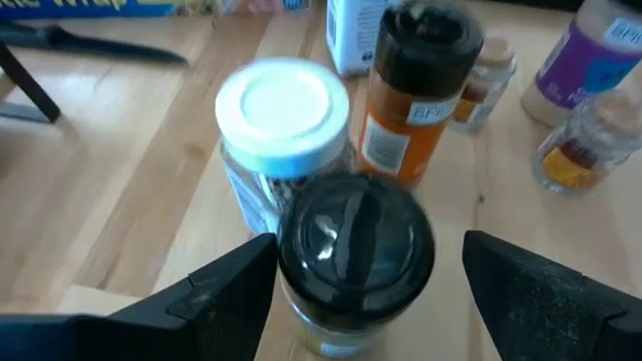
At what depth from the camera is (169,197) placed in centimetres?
22.3

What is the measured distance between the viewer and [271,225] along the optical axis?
14.8 cm

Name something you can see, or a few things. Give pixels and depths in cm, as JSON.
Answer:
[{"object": "orange jar", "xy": [407, 107], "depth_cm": 16.2}, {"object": "black-lidded spice jar", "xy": [354, 250], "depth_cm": 9.2}, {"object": "white-lidded jar", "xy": [282, 111], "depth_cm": 11.7}]

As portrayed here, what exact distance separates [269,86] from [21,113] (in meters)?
0.232

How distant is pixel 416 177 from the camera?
0.213 meters

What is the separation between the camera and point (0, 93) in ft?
0.710

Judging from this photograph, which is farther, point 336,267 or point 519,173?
point 519,173

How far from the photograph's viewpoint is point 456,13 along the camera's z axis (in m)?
0.151

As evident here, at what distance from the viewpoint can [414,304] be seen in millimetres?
189

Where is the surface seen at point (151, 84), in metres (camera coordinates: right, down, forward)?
(-0.129, -0.073, 0.276)

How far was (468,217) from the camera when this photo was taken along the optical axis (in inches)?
8.59

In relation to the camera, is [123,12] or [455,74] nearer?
[455,74]

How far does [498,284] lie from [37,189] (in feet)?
0.853

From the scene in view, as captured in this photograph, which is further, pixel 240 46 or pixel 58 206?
pixel 240 46

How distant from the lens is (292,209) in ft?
0.342

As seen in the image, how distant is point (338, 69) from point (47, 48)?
235 mm

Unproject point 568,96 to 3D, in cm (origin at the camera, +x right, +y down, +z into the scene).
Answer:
(16.8, -5.7, 23.4)

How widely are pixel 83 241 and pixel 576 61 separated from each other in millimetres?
318
